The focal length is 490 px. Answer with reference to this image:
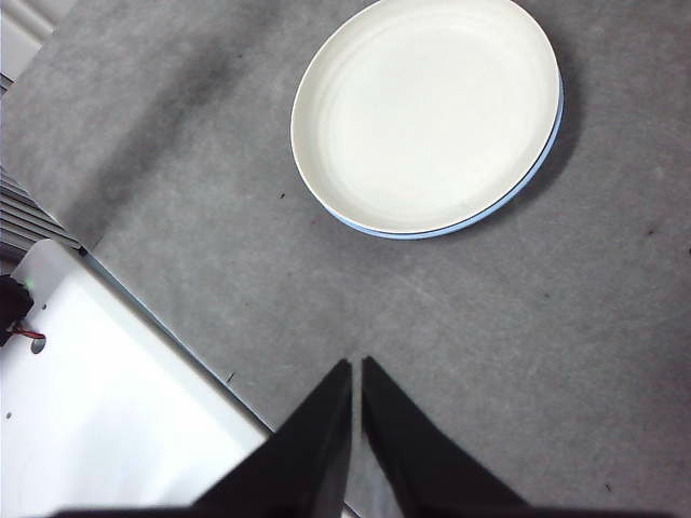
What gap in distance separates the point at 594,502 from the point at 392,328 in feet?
0.514

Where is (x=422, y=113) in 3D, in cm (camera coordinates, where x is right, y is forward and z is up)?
(5.5, 39.2, 11.6)

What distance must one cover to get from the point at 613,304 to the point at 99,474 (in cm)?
40.7

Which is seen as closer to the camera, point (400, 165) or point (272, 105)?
point (400, 165)

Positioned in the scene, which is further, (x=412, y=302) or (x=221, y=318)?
(x=221, y=318)

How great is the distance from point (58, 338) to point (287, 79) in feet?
1.086

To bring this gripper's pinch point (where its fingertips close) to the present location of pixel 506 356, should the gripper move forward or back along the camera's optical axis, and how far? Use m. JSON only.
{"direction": "forward", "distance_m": 0.191}

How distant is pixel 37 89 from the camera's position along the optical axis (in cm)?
63.1

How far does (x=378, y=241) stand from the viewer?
1.241ft

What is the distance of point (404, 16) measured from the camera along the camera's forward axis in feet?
1.351

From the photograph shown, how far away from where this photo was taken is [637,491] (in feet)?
0.876

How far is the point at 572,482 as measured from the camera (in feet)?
0.917

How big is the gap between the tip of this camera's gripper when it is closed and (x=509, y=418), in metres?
0.214

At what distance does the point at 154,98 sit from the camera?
1.752 ft

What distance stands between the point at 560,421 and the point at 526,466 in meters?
0.034

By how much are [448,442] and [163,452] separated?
36.4 cm

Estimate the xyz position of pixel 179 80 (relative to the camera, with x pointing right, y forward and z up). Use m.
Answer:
(-0.188, 0.529, 0.192)

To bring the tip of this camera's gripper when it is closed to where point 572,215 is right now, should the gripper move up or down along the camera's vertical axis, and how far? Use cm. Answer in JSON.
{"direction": "up", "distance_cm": 5.8}

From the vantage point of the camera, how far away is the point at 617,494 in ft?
0.886

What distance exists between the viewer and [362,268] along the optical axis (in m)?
0.375

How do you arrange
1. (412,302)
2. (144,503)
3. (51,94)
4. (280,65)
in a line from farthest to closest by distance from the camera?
(51,94)
(280,65)
(144,503)
(412,302)

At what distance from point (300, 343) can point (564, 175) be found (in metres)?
0.226

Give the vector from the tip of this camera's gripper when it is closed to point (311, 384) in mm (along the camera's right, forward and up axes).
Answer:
(-32, 234, -64)

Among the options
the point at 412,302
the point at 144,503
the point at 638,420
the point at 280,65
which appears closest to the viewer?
the point at 638,420

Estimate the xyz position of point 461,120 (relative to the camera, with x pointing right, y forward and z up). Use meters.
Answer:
(0.083, 0.376, 0.106)

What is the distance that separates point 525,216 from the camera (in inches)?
13.41
